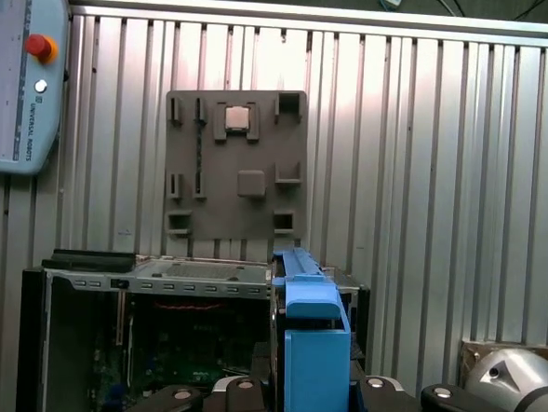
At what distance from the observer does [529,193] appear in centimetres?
55.9

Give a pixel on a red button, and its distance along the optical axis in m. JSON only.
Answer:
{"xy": [38, 48], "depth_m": 0.500}

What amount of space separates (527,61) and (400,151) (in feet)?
0.801

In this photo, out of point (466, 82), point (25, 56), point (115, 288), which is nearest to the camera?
point (115, 288)

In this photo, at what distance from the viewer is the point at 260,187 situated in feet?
1.349

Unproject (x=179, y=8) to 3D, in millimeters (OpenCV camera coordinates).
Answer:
(-143, -297, 564)

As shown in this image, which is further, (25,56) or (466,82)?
(466,82)

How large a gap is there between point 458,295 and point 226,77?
48.3 cm

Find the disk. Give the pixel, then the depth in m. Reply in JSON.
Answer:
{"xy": [312, 347], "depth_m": 0.113}

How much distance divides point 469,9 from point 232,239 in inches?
56.91

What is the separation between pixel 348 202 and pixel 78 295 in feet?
1.287

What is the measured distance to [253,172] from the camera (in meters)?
0.411

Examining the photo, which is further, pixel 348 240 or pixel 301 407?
pixel 348 240

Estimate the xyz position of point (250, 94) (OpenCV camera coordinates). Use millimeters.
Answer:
(-34, -164, 552)

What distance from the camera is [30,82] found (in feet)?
1.704

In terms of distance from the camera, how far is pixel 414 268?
0.554 meters

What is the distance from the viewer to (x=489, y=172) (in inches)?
22.03

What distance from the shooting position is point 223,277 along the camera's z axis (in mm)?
405

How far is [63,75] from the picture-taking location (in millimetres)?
533
